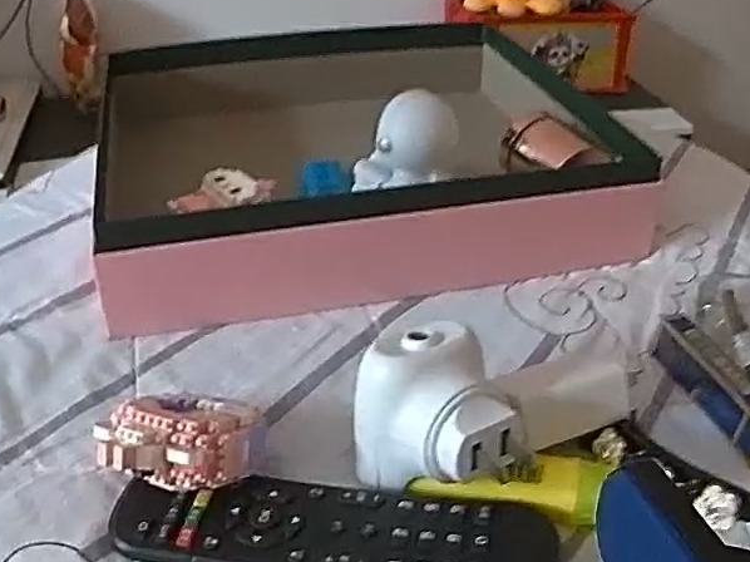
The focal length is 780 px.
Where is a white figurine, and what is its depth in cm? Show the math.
Pixel: (418, 129)
Opposite edges: (375, 139), (458, 139)
Span in the image = 458 - 375 = 83 px
Actual span: about 4.3 cm
Distance = focal length * actual span / span in the image = 780 * 4.3 / 83 = 40.4 cm
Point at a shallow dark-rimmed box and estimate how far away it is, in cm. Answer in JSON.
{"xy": [265, 107], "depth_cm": 54.2}
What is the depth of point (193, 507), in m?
0.251
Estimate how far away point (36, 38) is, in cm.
136.6
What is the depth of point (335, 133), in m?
0.505
